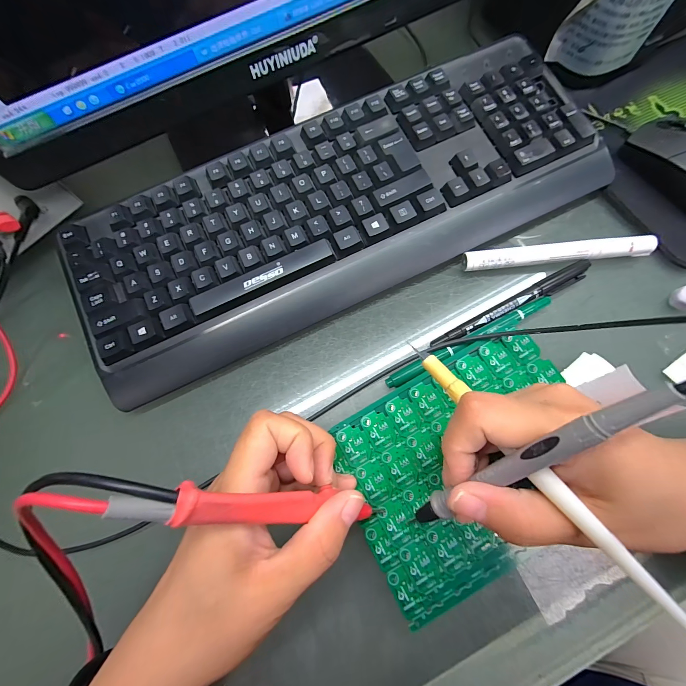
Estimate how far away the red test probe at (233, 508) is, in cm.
13.9
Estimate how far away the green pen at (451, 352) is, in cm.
22.0
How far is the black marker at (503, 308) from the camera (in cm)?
22.9
